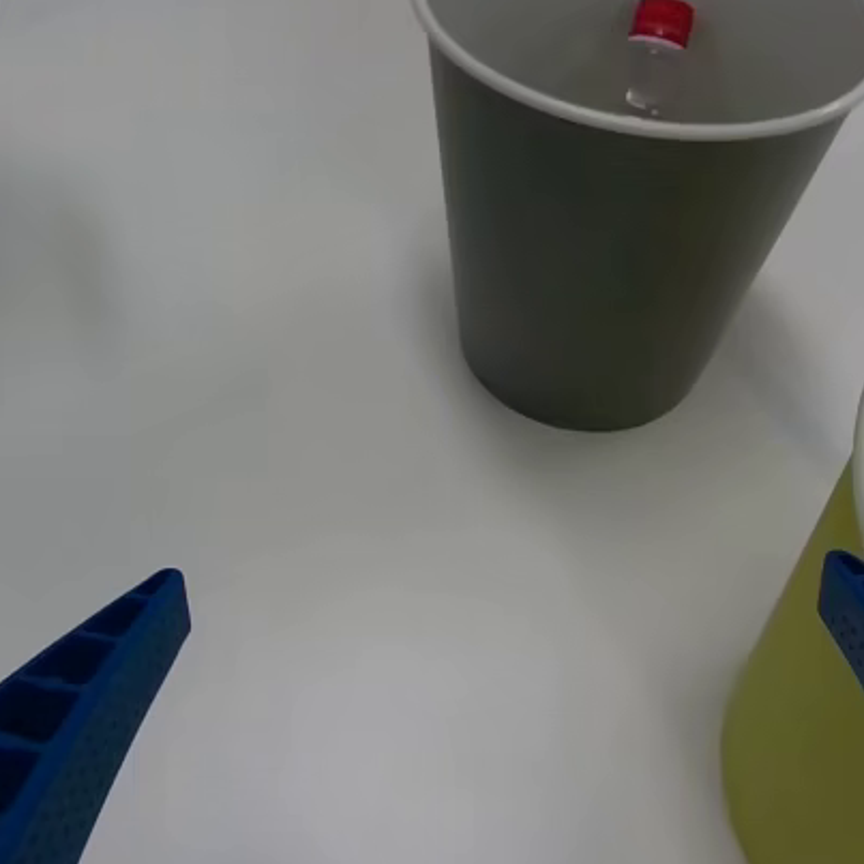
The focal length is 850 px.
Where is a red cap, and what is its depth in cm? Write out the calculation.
Pixel: (659, 20)
Opposite edges: (635, 12), (691, 25)
Apparent span = sqrt((691 - 635)^2 + (25 - 12)^2) = 57 px
Actual span: about 3.1 cm
Depth = focal length * actual span / apparent span = 850 * 3.1 / 57 = 46.2 cm
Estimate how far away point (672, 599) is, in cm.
42.5
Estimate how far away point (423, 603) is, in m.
0.41
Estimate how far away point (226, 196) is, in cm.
58.9
